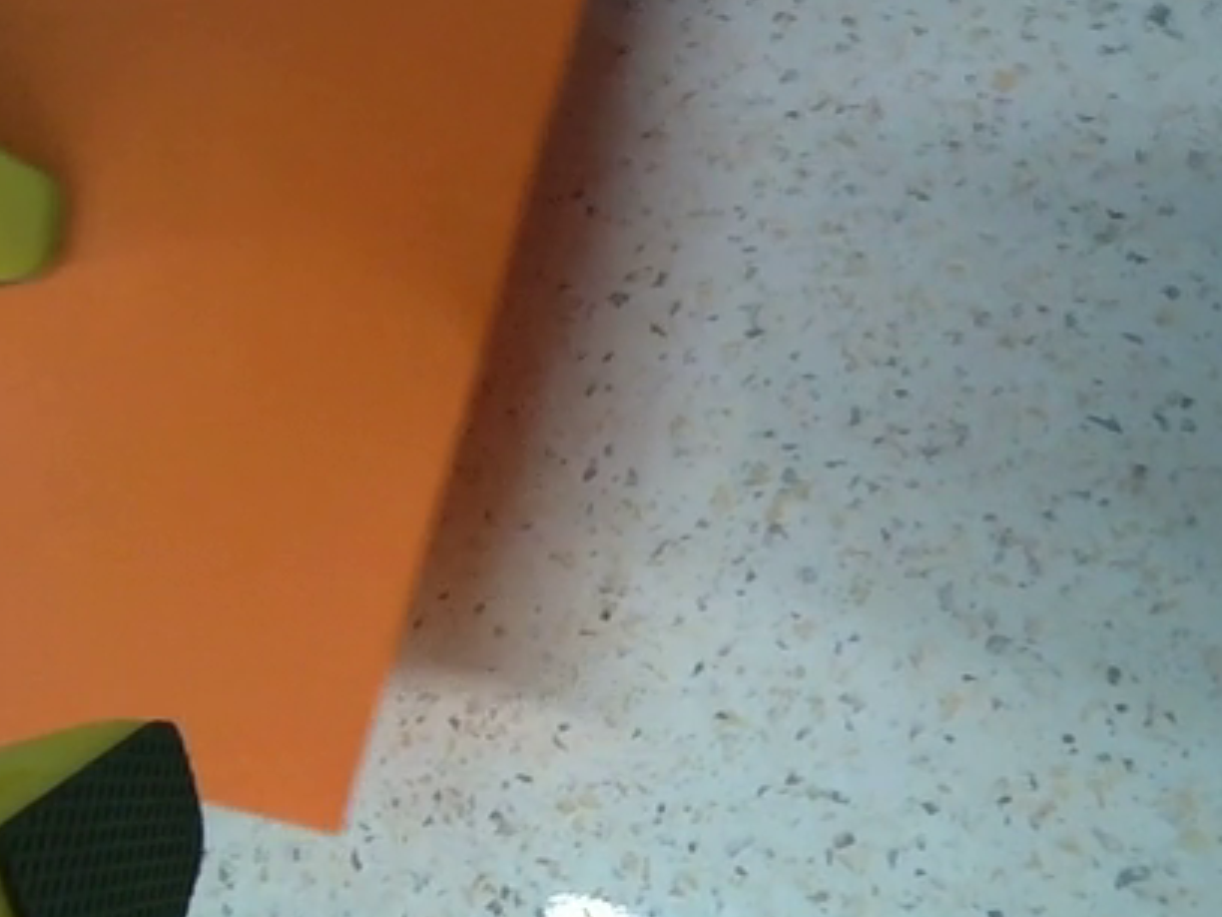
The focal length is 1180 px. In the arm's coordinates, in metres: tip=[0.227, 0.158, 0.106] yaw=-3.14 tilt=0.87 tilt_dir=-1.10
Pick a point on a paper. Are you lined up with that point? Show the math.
Paper: pixel (202, 244)
Where the gripper would land if it went straight down: (1048, 739)
Offset right in the image ≈ -0.107 m
Offset up in the image ≈ 0.075 m
Image right, in the arm's axes = (cos(yaw), sin(yaw)) = (cos(-3.14), sin(-3.14)) = (-1.000, -0.002)
Image up, in the arm's axes = (-sin(yaw), cos(yaw)) = (0.002, -1.000)
Move = offset right * image right + offset up * image up = -0.107 * (-1.000, -0.002) + 0.075 * (0.002, -1.000) = (0.107, -0.075) m
Goal = tip + move = (0.227, 0.158) + (0.107, -0.075) = (0.334, 0.083) m
Distance to move = sqrt(0.107^2 + (-0.075)^2) = 0.131 m
Lined up (within 0.02 m)? 0.131 >= 0.02, so no
